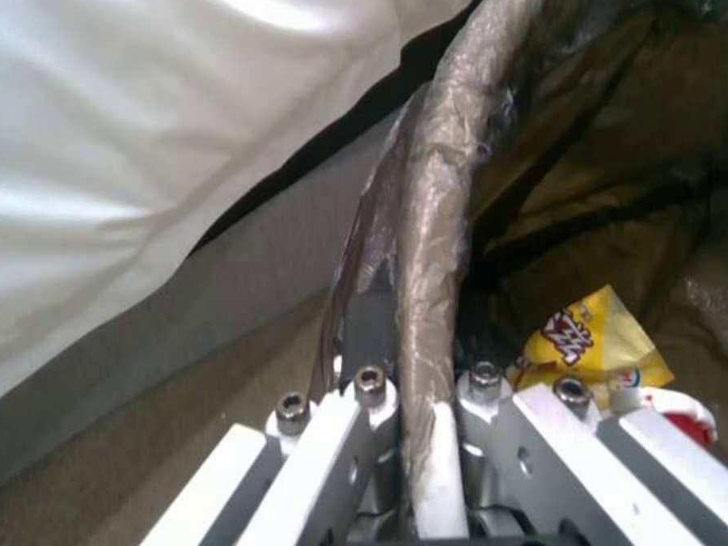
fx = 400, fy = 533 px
camera-to-pixel (476, 56) distance: 0.131 meters
estimated depth of pixel (45, 475): 0.503 meters
nearer of pixel (176, 196) and pixel (66, 421): pixel (176, 196)
distance pixel (45, 475) to pixel (66, 421): 0.054 meters
nearer to lens (pixel (56, 481) / pixel (222, 109)): pixel (222, 109)
camera depth of pixel (178, 205): 0.329 meters
